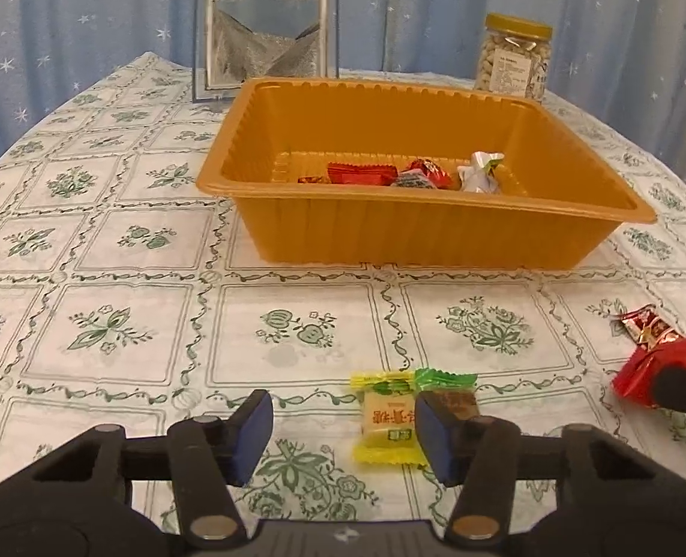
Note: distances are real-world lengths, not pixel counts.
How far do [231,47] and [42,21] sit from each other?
1.672ft

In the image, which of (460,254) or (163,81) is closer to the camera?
(460,254)

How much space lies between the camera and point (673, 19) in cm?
64.8

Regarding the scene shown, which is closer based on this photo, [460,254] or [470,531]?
[470,531]

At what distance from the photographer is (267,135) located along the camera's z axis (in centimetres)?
36.5

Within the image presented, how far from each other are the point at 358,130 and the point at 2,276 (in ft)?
1.021

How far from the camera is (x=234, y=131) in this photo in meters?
0.264

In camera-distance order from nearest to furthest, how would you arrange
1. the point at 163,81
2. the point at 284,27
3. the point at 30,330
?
the point at 30,330, the point at 284,27, the point at 163,81

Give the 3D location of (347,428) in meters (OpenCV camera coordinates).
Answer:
(0.002, 0.063, 0.181)

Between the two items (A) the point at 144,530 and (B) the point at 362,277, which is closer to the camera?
(A) the point at 144,530

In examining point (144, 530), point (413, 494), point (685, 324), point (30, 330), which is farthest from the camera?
point (685, 324)

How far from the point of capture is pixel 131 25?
651mm

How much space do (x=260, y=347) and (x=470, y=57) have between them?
2.578 feet

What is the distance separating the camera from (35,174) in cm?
34.6

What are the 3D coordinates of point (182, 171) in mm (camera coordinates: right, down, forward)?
(-135, -91, 354)

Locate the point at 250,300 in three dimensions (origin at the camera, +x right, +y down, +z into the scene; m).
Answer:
(-0.050, 0.012, 0.241)

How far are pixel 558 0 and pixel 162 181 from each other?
78.5cm

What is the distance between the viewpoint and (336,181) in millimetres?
296

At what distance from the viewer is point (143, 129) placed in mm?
430

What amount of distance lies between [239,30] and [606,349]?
0.494 metres

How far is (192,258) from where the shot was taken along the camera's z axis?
0.872 feet

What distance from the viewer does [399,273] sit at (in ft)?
0.877

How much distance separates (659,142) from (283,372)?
106.0 centimetres
